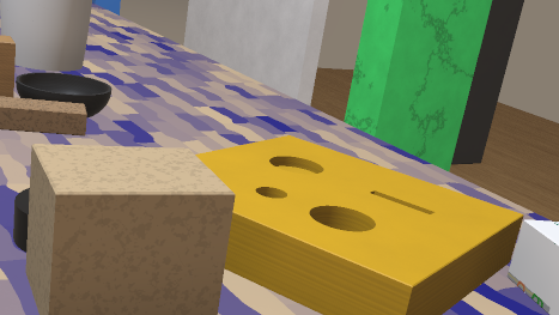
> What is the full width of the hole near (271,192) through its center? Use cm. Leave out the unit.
1.7
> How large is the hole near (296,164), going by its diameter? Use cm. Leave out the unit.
3.3
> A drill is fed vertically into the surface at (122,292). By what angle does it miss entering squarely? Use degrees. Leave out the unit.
90
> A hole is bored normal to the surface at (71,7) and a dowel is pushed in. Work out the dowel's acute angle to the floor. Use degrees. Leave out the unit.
2
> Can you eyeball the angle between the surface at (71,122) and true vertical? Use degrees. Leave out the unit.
0
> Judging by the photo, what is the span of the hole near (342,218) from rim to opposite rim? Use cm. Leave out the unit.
3.3
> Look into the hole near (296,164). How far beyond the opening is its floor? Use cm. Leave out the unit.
0.6
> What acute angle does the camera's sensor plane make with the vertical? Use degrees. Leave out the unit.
16
